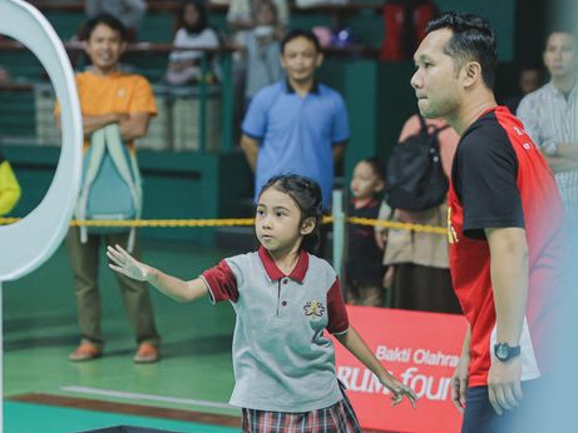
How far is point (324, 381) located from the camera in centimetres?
551

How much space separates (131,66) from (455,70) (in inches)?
663

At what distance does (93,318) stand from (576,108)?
170 inches

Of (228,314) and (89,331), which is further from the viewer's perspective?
(228,314)

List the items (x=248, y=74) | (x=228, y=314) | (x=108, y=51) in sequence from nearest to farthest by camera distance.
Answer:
(x=108, y=51) → (x=228, y=314) → (x=248, y=74)

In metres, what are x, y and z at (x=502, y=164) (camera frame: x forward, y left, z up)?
(4.30, -0.61, 0.15)

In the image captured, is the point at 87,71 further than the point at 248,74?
No

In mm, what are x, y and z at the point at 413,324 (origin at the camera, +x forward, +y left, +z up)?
(9093, -755, -660)

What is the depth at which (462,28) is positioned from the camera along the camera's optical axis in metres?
4.57

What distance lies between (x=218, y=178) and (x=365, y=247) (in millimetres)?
8491

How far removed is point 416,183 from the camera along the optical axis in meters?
9.87

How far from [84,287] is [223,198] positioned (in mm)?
7996

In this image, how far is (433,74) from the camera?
15.0 ft

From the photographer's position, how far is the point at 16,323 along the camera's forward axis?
13.2 metres

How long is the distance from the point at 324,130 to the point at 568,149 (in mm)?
2088

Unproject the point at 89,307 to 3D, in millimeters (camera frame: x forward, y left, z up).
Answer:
(11399, 1529, -697)

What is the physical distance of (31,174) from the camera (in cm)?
2087

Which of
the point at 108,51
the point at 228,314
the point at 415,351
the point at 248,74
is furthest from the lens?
the point at 248,74

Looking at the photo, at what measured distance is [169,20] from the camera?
22193mm

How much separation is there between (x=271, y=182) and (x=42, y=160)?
15.4 m

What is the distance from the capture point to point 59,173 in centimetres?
415

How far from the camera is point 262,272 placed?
557 centimetres

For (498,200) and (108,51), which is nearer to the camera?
(498,200)
